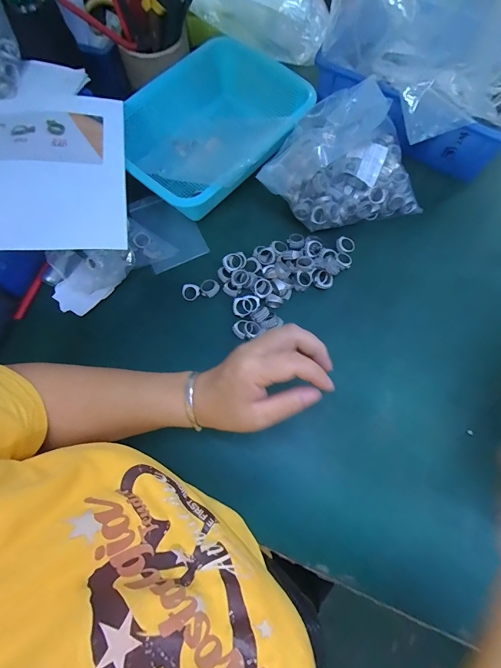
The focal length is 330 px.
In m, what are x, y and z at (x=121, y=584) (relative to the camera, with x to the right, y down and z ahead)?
(-0.071, 0.139, 0.185)

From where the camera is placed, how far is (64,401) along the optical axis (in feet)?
0.981

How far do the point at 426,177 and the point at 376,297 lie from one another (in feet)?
0.738

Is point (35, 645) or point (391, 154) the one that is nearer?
point (35, 645)

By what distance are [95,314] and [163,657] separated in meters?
0.370

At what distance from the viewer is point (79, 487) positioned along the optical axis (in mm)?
208

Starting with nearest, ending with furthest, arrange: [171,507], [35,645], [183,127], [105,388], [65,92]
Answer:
[35,645] < [171,507] < [105,388] < [65,92] < [183,127]

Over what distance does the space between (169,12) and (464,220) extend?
474 mm

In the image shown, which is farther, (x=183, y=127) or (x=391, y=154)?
(x=183, y=127)

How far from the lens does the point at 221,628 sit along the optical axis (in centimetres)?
20.2

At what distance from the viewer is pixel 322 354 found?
28.0cm

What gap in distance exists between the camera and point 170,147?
0.469 m

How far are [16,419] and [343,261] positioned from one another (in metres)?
0.387

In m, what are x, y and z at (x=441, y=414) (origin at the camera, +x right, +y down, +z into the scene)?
(0.226, 0.095, 0.393)

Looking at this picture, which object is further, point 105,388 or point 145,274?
point 145,274

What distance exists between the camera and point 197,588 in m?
0.212

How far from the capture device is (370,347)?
422mm

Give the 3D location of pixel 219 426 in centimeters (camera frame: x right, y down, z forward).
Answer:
(-2.7, 8.0, 28.9)

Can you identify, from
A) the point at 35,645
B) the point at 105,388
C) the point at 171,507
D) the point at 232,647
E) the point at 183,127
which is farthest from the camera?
the point at 183,127

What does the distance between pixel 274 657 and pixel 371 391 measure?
273 millimetres

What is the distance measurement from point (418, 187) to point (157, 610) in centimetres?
57.5

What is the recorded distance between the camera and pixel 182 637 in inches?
7.16

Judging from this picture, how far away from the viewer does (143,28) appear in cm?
44.3
